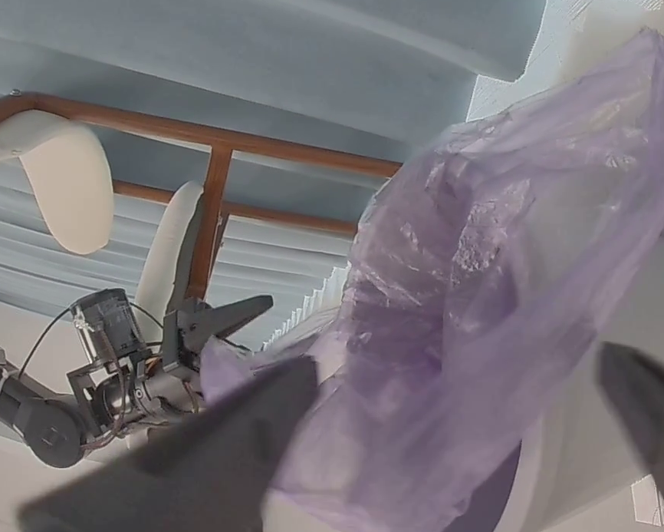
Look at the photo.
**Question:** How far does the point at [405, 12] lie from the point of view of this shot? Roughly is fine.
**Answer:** approximately 39 centimeters

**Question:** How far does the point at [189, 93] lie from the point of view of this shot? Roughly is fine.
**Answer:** approximately 56 centimeters

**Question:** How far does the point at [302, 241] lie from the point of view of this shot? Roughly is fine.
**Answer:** approximately 106 centimeters

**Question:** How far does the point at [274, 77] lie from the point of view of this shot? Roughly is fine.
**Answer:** approximately 54 centimeters

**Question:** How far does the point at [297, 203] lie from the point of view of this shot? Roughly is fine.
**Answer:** approximately 89 centimeters

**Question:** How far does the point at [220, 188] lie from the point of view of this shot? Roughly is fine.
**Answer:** approximately 61 centimeters

